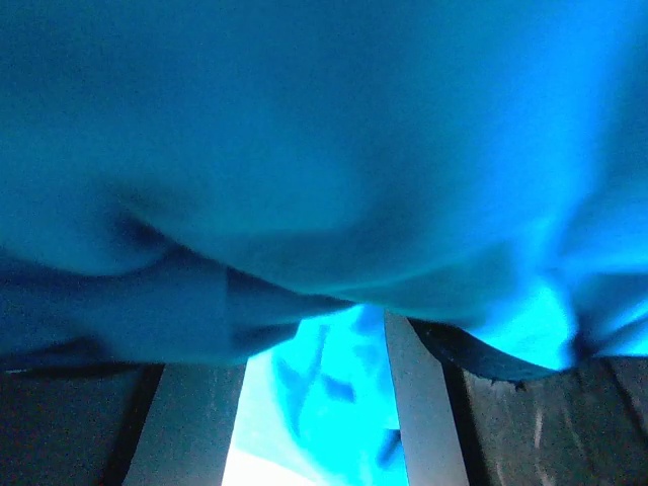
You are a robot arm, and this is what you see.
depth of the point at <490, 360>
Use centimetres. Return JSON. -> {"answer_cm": 7.5}
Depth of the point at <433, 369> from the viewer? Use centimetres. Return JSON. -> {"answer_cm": 7.5}
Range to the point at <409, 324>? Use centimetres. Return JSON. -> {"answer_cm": 10.1}
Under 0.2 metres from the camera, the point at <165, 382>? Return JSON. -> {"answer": true}
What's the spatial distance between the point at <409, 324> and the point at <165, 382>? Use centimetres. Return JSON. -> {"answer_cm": 5.8}
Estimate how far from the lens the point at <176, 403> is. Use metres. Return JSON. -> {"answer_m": 0.077}
